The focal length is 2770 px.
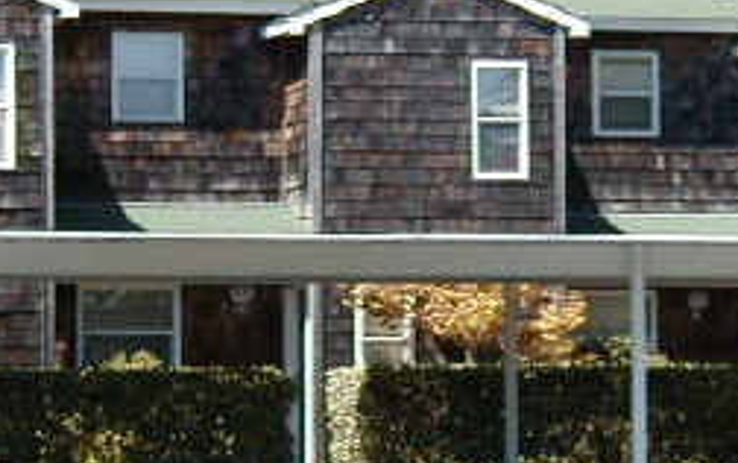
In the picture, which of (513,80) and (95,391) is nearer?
(95,391)

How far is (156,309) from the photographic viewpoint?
3350cm

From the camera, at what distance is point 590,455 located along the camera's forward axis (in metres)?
28.9

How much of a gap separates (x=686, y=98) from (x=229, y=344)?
6.70m

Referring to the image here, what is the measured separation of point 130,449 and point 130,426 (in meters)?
0.23

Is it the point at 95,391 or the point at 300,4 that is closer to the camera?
the point at 95,391

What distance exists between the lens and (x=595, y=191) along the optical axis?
34.9 m

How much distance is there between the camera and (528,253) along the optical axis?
81.9 feet

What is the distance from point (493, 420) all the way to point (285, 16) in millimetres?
7412

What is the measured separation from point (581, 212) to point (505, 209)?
1736 millimetres

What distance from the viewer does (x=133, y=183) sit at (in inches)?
1328

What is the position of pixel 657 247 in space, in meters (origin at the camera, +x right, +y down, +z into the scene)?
(2.60, 0.14, 25.00)

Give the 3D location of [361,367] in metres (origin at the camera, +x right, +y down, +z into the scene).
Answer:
(-0.08, 1.52, 31.06)

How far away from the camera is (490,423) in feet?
94.0

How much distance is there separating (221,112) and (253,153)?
0.65m

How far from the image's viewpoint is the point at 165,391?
27279 mm

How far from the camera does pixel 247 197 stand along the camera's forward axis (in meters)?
34.1

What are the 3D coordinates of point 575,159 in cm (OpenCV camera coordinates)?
(260, -90, 3488)

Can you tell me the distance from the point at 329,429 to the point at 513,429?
361 centimetres

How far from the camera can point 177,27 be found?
1340 inches
